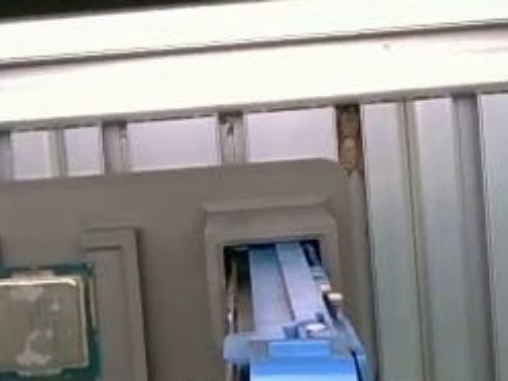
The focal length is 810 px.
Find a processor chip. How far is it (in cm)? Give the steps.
Location: (39, 326)
Endpoints: (35, 268), (42, 379)
Span in the image = sqrt((42 - 35)^2 + (379 - 268)^2) = 111 px
Real span: about 3.6 cm
Distance from the camera = focal length * real span / span in the image = 810 * 3.6 / 111 = 26.3 cm
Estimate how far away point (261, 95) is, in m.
0.277
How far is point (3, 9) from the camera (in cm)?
111.9
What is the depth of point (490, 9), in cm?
27.5
